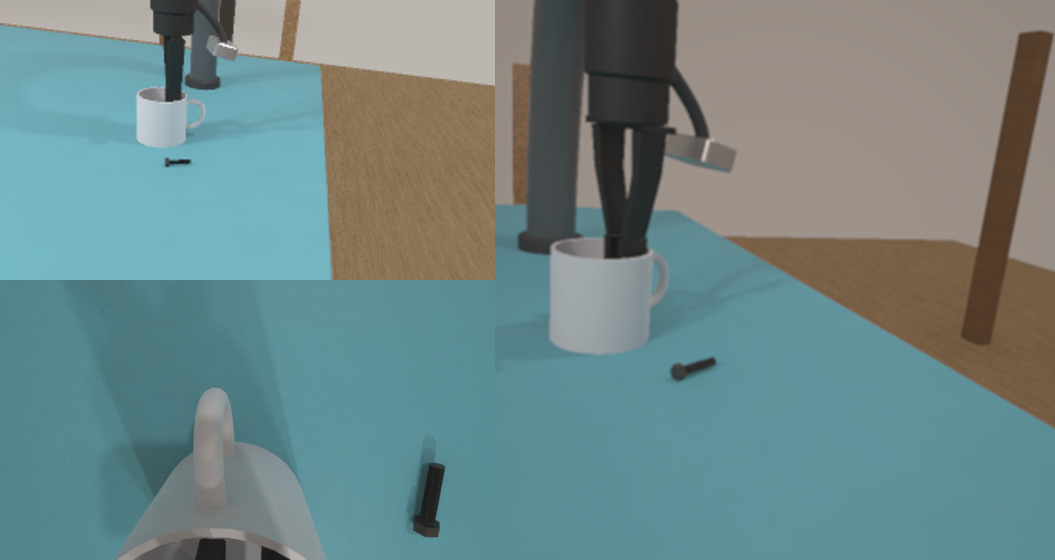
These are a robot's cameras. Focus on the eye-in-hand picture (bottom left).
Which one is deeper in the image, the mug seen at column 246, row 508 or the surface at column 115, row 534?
The surface at column 115, row 534.

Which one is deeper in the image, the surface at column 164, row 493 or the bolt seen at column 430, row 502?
The bolt seen at column 430, row 502.

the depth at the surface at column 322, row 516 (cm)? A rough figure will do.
18 cm.

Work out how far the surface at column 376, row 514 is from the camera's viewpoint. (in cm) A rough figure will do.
17 cm.

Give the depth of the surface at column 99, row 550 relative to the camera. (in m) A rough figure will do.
0.18 m.

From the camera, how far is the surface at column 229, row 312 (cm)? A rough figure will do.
15 cm.

